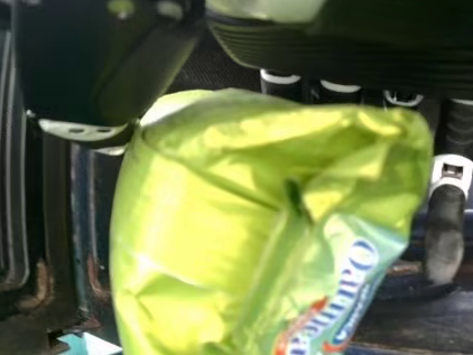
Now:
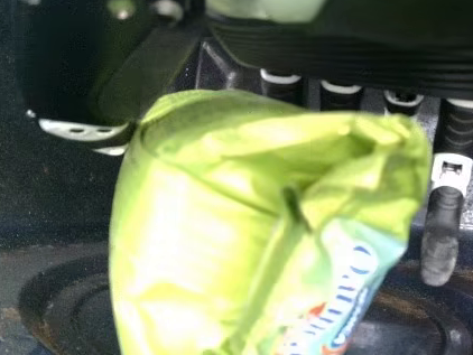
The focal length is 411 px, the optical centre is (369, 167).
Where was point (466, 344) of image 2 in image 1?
out of view
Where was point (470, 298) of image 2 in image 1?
out of view
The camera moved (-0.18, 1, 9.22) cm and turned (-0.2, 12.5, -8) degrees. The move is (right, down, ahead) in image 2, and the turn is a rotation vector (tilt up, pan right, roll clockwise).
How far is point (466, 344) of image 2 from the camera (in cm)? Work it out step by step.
In image 1: out of view, so can't triangulate
Estimated depth ≈ 16.2 cm
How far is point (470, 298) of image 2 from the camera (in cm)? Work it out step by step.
In image 1: out of view, so can't triangulate
Estimated depth ≈ 23.5 cm
